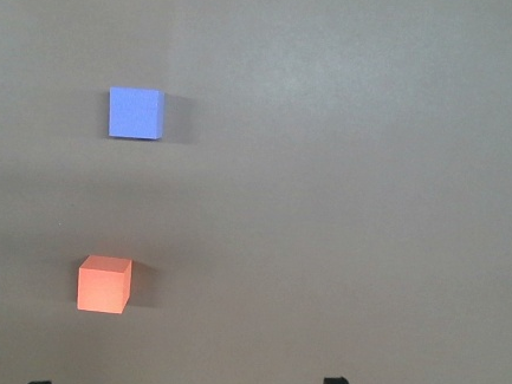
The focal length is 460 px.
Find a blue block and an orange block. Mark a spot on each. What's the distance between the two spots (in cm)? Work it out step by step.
Blue block: pixel (136, 115), depth ≈ 56.9 cm
Orange block: pixel (104, 277), depth ≈ 61.7 cm
Difference in the image plane ≈ 21.4 cm
Depth difference = 61.7 − 56.9 = 4.8 cm
Total distance = √(difference in the image plane² + depth difference²) = √(21.4² + 4.8²) = 21.9 cm
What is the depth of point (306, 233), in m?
0.66
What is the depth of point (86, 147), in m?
0.64
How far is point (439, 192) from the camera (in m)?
0.64
